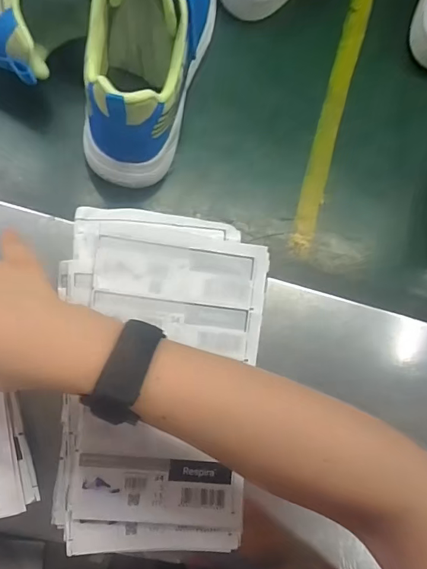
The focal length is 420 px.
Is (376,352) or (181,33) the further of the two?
(376,352)

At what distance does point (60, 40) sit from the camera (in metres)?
0.410

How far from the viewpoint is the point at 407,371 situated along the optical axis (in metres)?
0.424

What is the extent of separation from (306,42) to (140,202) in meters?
0.224

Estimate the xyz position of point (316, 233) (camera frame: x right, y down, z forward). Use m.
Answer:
(0.096, -0.039, 0.440)

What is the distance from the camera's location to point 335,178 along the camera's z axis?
17.82 inches

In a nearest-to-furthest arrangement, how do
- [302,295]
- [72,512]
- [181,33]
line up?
[72,512], [181,33], [302,295]

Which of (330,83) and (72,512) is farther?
(330,83)

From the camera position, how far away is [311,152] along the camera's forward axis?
0.458 meters

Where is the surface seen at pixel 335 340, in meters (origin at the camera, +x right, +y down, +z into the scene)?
(0.116, 0.061, 0.412)

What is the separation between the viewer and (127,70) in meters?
0.404

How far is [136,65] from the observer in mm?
399

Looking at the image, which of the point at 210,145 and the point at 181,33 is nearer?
the point at 181,33

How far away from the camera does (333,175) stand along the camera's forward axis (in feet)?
1.493

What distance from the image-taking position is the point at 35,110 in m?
0.412

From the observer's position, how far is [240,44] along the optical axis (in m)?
0.464

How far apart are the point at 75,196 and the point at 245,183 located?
0.160 metres

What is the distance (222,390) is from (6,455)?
0.191m

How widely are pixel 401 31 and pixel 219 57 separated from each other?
7.49 inches

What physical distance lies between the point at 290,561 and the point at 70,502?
8.73 inches

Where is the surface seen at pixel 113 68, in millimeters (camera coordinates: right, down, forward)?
(-87, -169, 403)

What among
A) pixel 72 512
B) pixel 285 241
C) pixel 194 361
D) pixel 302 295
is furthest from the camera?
pixel 285 241

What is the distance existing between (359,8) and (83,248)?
363 millimetres
